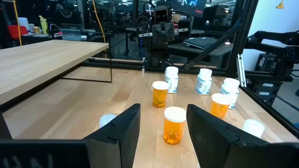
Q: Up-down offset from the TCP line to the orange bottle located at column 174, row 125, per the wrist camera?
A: Estimate: 117 millimeters down.
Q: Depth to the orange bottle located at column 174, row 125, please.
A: 291 millimeters.
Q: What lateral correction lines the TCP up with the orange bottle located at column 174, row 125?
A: Around 34 millimeters to the right.
